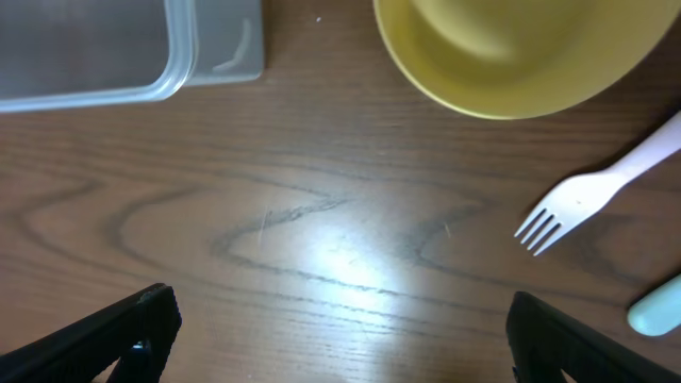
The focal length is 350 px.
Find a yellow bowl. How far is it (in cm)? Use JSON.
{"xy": [509, 59], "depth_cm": 18.4}
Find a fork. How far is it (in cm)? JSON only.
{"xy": [580, 196], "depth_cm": 19.2}
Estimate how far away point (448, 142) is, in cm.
20.3
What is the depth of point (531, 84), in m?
0.18
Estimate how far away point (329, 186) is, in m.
0.23
